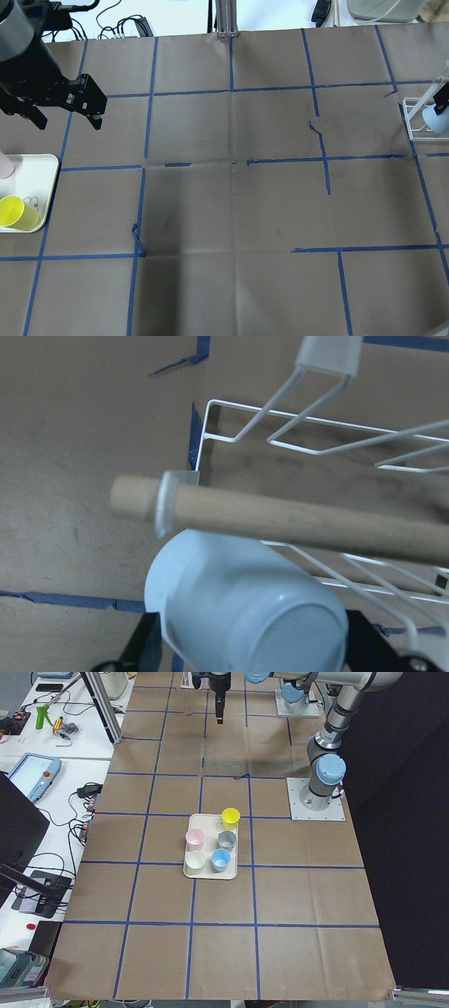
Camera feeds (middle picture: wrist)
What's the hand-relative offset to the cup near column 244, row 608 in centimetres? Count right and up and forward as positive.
-0.5, +2.8, -4.8
